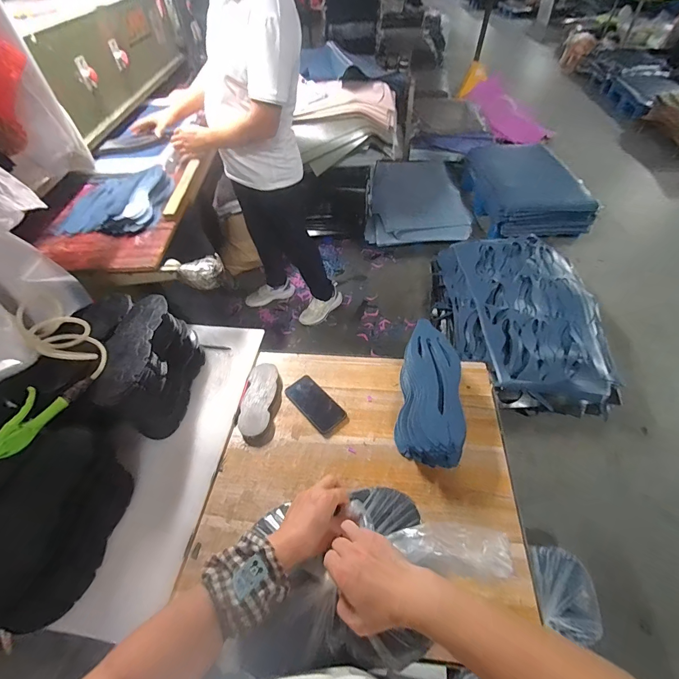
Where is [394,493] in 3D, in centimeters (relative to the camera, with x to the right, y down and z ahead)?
(8.6, 24.0, 55.3)

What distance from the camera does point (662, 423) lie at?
1592 mm

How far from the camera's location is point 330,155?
1893 millimetres

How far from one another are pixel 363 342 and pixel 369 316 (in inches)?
6.53

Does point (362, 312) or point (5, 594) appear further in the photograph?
point (362, 312)

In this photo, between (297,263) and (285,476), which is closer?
(285,476)

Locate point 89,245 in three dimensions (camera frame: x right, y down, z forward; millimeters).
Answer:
(-701, -264, 997)

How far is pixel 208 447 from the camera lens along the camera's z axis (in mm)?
801

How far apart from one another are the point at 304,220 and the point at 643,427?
6.532 feet

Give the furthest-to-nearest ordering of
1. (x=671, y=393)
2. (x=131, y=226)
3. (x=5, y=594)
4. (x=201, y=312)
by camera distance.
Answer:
(x=201, y=312)
(x=671, y=393)
(x=131, y=226)
(x=5, y=594)

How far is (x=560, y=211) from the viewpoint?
219.8cm

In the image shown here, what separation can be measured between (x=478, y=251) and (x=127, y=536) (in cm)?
188.4

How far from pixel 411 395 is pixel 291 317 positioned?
1381mm

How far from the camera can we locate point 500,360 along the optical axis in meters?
1.467

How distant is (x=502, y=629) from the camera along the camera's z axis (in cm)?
32.9

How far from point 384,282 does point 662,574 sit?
1.752 meters

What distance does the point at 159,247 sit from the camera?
991 mm

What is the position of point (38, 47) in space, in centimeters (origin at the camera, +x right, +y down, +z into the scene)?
(-93.2, -90.5, 110.0)

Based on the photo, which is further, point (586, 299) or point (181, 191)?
point (586, 299)

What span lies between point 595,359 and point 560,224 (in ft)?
3.760

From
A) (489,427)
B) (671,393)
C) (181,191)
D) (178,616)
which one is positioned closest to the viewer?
(178,616)

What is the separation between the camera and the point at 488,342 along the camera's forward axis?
152.2cm

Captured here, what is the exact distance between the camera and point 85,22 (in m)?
1.257
